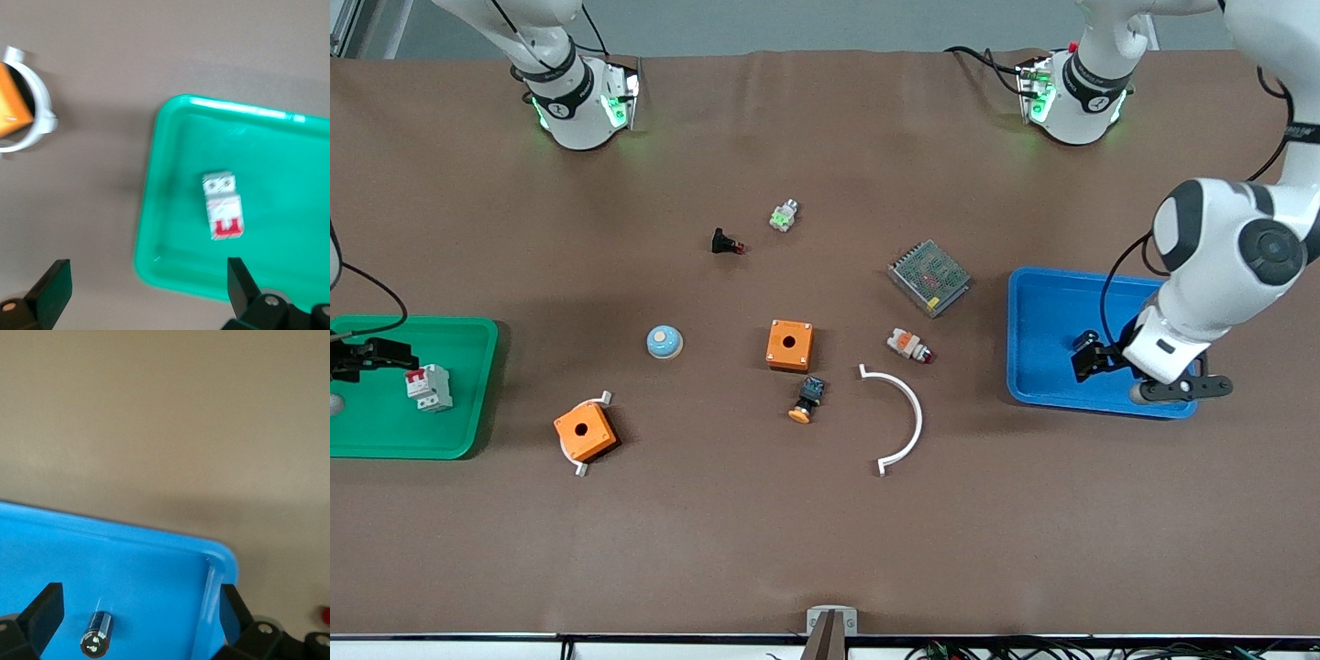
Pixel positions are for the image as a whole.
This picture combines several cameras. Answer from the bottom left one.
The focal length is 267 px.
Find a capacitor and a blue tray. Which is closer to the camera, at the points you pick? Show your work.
Capacitor: at (96, 633), depth ≈ 27.6 cm
Blue tray: at (142, 557), depth ≈ 32.4 cm
Compare the depths: 27.6 < 32.4
Closer to the camera: capacitor
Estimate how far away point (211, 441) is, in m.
0.325
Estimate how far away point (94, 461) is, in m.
0.315
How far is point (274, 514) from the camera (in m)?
0.335
